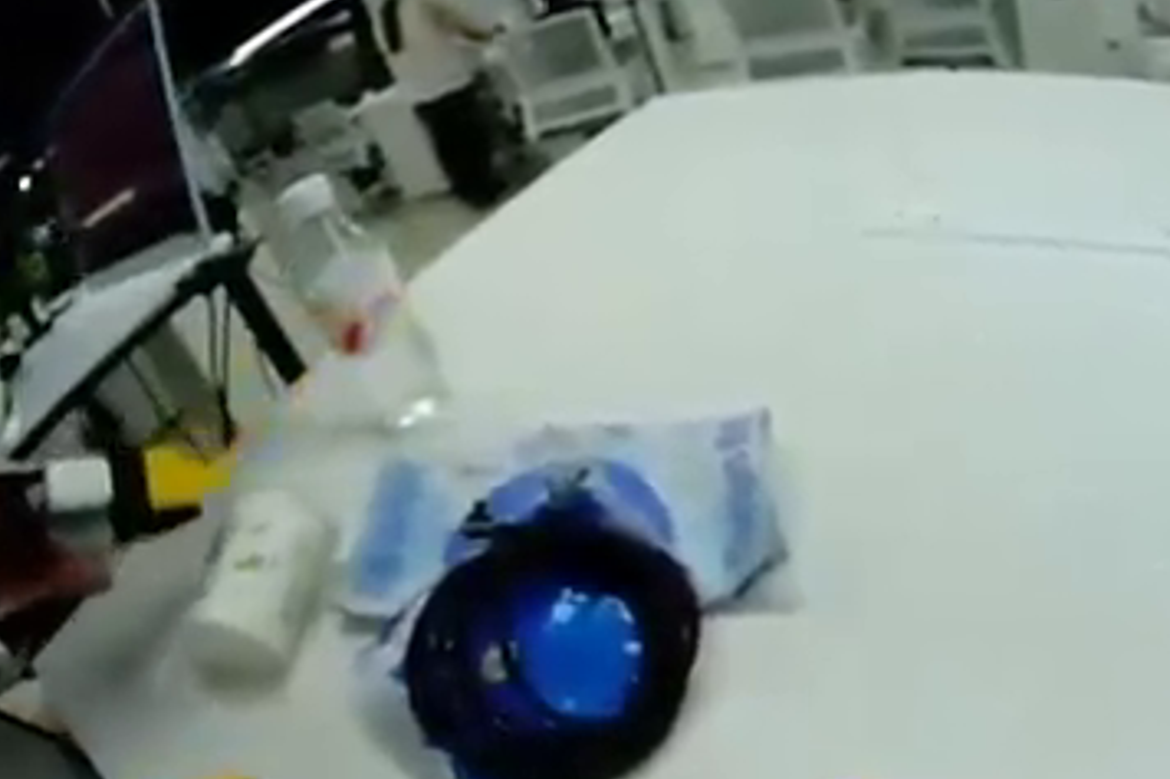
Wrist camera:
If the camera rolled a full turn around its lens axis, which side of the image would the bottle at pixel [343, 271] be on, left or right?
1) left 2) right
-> 1
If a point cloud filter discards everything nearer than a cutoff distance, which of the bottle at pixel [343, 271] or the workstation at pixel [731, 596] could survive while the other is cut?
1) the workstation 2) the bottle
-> 2
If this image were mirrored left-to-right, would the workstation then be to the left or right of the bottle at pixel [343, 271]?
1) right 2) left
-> 2
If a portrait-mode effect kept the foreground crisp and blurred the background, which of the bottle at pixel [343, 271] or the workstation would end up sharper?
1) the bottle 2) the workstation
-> 2
